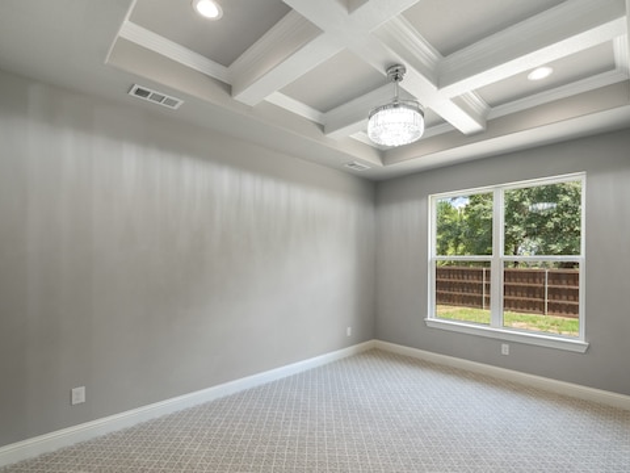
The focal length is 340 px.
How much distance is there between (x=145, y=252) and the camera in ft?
9.06

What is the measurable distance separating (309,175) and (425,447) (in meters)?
3.02

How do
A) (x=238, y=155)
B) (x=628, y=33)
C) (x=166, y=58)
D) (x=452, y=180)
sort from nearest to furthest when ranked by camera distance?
1. (x=628, y=33)
2. (x=166, y=58)
3. (x=238, y=155)
4. (x=452, y=180)

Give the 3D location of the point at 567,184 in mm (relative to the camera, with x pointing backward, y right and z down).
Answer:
(-3639, 2669, -550)

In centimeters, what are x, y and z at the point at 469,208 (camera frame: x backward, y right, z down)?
(-437, 197, -36)

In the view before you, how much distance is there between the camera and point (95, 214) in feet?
8.24

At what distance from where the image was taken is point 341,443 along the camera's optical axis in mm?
2482

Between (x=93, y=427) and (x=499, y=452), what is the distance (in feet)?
9.64

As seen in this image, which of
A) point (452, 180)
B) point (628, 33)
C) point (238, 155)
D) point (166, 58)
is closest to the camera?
point (628, 33)

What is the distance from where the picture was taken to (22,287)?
2.19 metres

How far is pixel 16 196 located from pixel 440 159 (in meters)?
4.08

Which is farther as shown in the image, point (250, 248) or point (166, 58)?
point (250, 248)

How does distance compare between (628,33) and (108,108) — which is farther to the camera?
(108,108)

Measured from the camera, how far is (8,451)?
2.11m

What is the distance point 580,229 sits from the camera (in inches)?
139

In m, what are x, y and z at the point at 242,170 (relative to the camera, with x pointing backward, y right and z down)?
(-3.49, -0.76, -0.69)

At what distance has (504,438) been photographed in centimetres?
259

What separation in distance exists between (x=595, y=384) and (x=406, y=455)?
7.40 feet

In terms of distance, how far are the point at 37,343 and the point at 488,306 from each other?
4418 millimetres

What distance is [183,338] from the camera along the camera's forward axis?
2.98 meters

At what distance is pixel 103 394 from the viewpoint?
252 centimetres

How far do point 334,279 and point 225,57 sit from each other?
115 inches

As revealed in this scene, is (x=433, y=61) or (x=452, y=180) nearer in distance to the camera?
(x=433, y=61)
